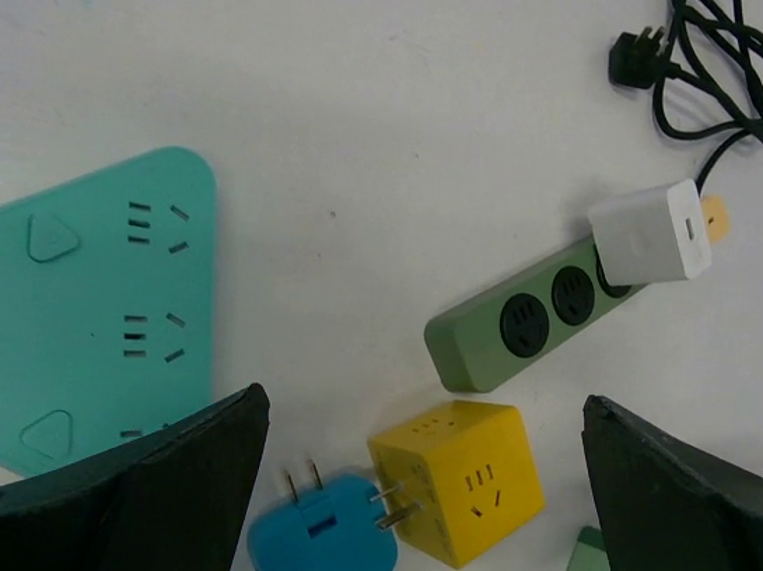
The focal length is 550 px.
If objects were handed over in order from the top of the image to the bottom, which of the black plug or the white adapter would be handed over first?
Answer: the black plug
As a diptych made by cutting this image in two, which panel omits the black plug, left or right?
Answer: left
